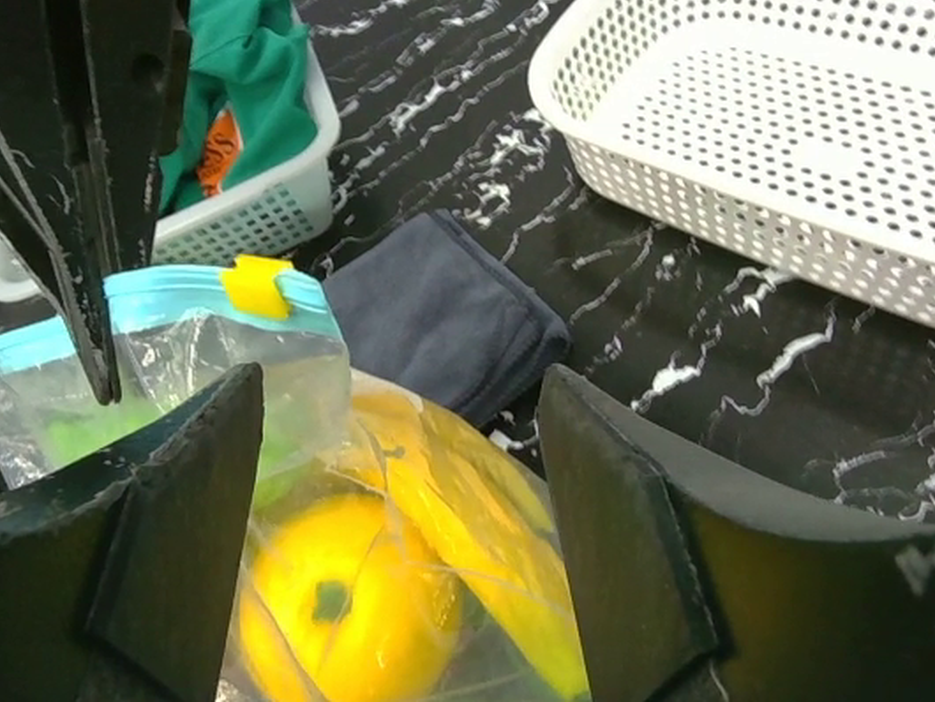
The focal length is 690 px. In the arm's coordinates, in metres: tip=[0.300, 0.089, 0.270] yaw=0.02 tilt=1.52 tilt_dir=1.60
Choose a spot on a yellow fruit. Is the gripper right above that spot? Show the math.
Yellow fruit: pixel (350, 605)
Going straight down, the gripper lands at: (469, 522)
Gap right in the picture ≈ -0.037 m
Gap up in the picture ≈ -0.024 m
Picture right, in the arm's axes = (cos(yaw), sin(yaw)) = (cos(0.02), sin(0.02)) = (1.000, 0.020)
Picture up, in the arm's axes = (-sin(yaw), cos(yaw)) = (-0.020, 1.000)
Move = gap right * picture right + gap up * picture up = -0.037 * (1.000, 0.020) + (-0.024) * (-0.020, 1.000) = (-0.037, -0.025) m
New position = tip + move = (0.300, 0.089) + (-0.037, -0.025) = (0.263, 0.064) m
Distance to move = sqrt((-0.037)^2 + (-0.025)^2) = 0.045 m
Lined up (within 0.02 m)? 0.045 >= 0.02, so no
